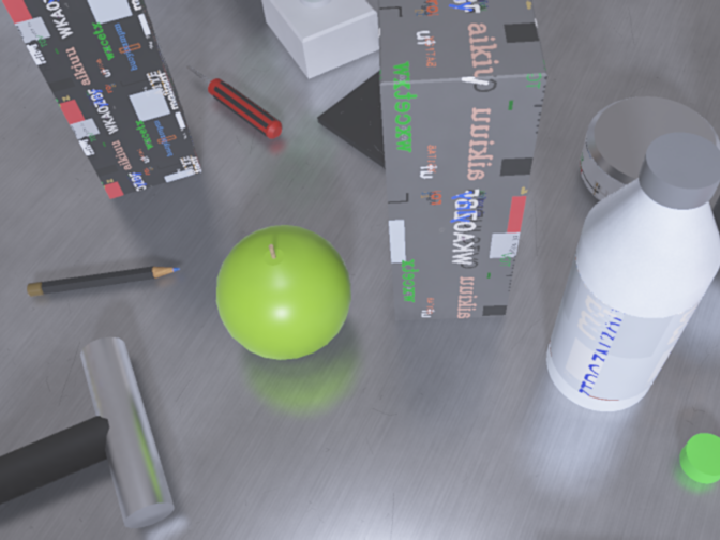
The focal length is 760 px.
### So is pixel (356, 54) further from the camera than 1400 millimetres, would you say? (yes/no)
no

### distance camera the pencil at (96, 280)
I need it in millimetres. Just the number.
498

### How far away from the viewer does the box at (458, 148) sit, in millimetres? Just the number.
343

